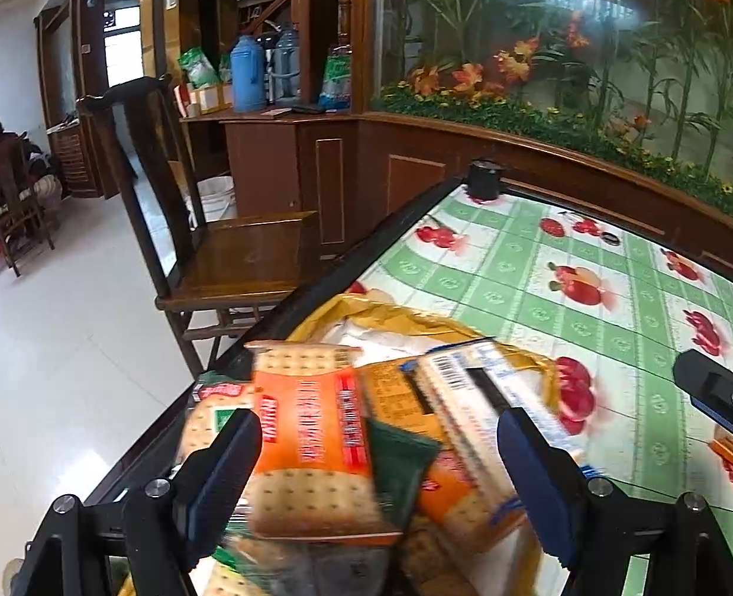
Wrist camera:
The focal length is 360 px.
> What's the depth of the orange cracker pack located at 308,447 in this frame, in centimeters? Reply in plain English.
The camera is separated from the orange cracker pack located at 308,447 by 15.4 centimeters.
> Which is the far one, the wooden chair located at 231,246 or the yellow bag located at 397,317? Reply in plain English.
As for the wooden chair located at 231,246 and the yellow bag located at 397,317, the farther away is the wooden chair.
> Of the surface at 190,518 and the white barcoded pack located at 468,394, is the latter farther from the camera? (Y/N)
Y.
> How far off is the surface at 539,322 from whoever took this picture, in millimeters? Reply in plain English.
In this image, the depth of the surface at 539,322 is roughly 339 millimeters.
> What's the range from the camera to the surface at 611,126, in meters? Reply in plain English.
The surface at 611,126 sits 0.953 meters from the camera.
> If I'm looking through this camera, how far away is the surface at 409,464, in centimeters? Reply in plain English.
From the viewpoint of this photo, the surface at 409,464 is 17.2 centimeters away.
